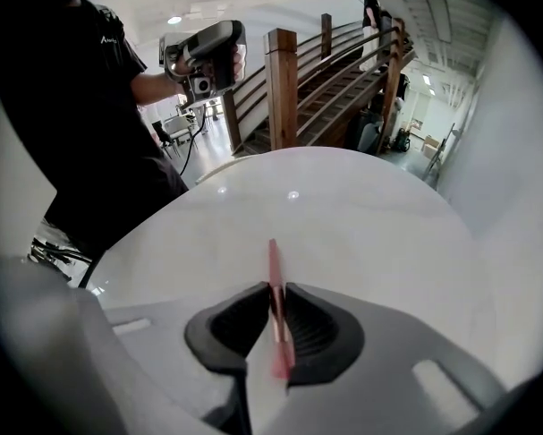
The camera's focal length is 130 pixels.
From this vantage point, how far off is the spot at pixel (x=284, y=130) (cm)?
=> Approx. 91 cm.
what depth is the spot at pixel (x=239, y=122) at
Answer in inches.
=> Approx. 79 in.
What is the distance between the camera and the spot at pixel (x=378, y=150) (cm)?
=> Approx. 196 cm.
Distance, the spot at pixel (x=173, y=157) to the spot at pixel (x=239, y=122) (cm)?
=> Approx. 184 cm.
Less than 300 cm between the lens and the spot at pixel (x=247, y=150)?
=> Yes.
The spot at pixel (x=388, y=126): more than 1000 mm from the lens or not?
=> Yes.
